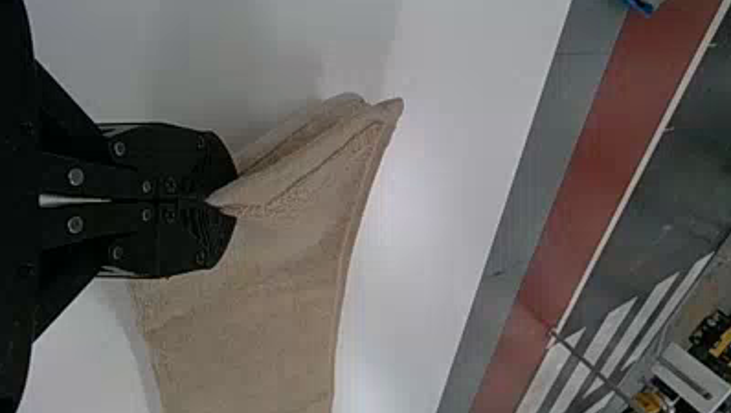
The range offset of pixel (570, 35) beyond pixel (267, 368) is 118.6 centimetres.
The range offset of pixel (579, 371) beyond pixel (331, 74) is 423.3 centimetres.
The range offset of the towel at (259, 322) beyond pixel (307, 79) is 7.6 centimetres.
The range offset of pixel (581, 333) beyond pixel (711, 28) is 169.9 centimetres.
The real-world distance between the towel at (259, 322) and pixel (570, 35) is approximately 172.3 centimetres.
